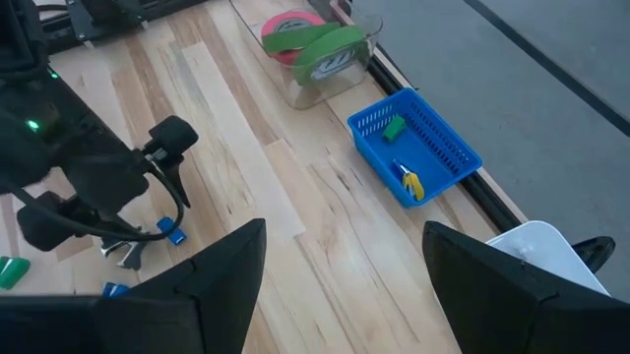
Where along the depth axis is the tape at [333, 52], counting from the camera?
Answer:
43.2 centimeters from the camera.
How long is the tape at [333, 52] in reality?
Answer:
About 11.0 centimeters, I think.
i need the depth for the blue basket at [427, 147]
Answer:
Depth: 47.7 centimeters.
